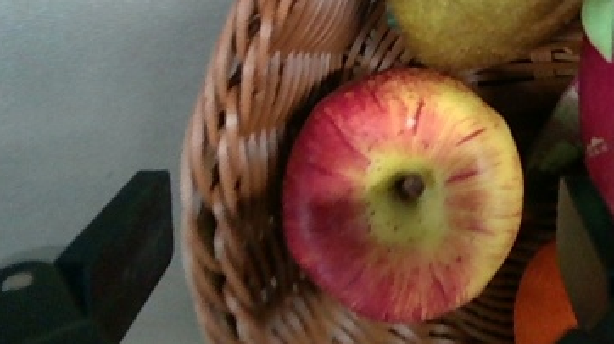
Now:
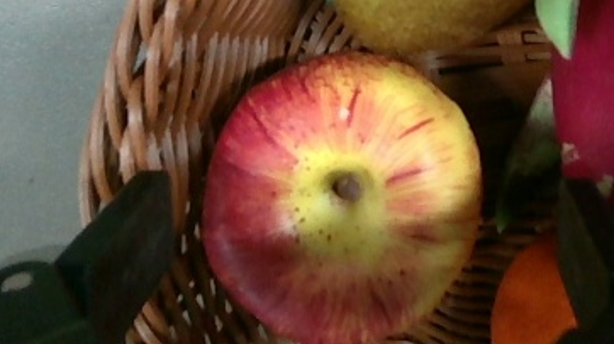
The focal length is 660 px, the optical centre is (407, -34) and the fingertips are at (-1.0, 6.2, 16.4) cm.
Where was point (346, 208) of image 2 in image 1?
[410, 204]
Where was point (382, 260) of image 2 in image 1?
[441, 248]
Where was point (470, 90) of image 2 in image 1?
[505, 101]
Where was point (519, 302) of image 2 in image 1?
[537, 292]
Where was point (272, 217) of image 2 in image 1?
[348, 210]
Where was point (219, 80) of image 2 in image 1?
[294, 89]
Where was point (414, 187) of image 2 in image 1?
[470, 186]
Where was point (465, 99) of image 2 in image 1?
[503, 108]
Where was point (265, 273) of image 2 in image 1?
[342, 257]
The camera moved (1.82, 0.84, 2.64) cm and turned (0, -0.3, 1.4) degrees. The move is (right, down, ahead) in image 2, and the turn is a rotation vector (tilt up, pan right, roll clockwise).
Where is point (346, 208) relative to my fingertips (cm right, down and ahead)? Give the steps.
In image 1: (410, 204)
Lens distortion: small
Without the rotation = (410, 204) rotated by (0, 0.3, -1.4) degrees = (419, 204)
Parallax in x = 419 - 346 = 73 px
Pixels from centre = 419 - 407 = 12 px
Depth = (focal length · move right - pixels from centre · move ahead) / parallax = (660 · 1.82 - 12 · 2.64) / 73 = (1201.2 - 31.68) / 73 = 1169.52 / 73 = 16.0 cm
Right of the camera = (x - centre x) · depth / focal length = (346 - 407) · 16.0 / 660 = -1.5 cm
Down from the camera = (y - centre y) · depth / focal length = (208 - (-34)) · 16.0 / 660 = 5.9 cm
Offset = (right, down, depth) - fingertips = (-1.5, 5.9, 16.0) - (-1.0, 6.2, 16.4) = (-0.5, -0.3, -0.4) cm
Between the fingers? yes
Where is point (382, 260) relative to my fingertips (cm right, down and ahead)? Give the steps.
In image 1: (441, 248)
Lens distortion: small
Without the rotation = (441, 248) rotated by (0, 0.3, -1.4) degrees = (451, 247)
Parallax in x = 451 - 382 = 69 px
Pixels from centre = 451 - 407 = 44 px
Depth = (focal length · move right - pixels from centre · move ahead) / parallax = (660 · 1.82 - 44 · 2.64) / 69 = (1201.2 - 116.16) / 69 = 1085.04 / 69 = 15.7 cm
Right of the camera = (x - centre x) · depth / focal length = (382 - 407) · 15.7 / 660 = -0.6 cm
Down from the camera = (y - centre y) · depth / focal length = (260 - (-34)) · 15.7 / 660 = 7.0 cm
Offset = (right, down, depth) - fingertips = (-0.6, 7.0, 15.7) - (-1.0, 6.2, 16.4) = (0.4, 0.8, -0.7) cm
Between the fingers? yes
